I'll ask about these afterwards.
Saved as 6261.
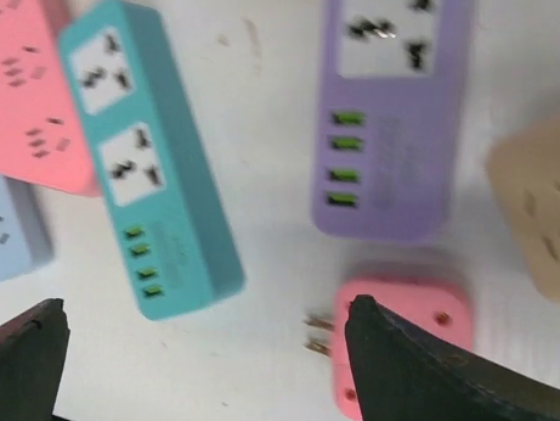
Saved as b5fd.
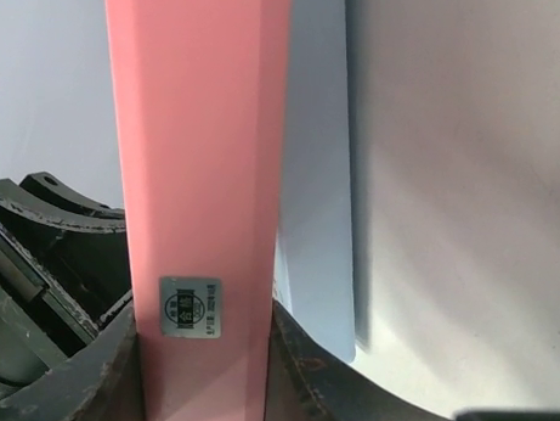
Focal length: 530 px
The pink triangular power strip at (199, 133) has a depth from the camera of 96 mm.
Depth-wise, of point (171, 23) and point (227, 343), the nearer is point (171, 23).
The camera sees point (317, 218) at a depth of 203 mm.
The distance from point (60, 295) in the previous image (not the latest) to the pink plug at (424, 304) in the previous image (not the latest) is 232 mm.
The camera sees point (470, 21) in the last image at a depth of 128 mm.
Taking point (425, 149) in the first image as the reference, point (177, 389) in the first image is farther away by 93 mm.
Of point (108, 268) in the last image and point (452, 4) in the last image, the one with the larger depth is point (108, 268) in the last image.
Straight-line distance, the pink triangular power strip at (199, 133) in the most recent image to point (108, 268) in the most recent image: 135 mm.
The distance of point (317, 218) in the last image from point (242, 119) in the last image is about 111 mm.
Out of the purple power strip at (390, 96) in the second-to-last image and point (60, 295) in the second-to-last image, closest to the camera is the purple power strip at (390, 96) in the second-to-last image.
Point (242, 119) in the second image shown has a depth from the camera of 96 mm.
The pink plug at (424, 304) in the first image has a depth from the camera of 220 mm.
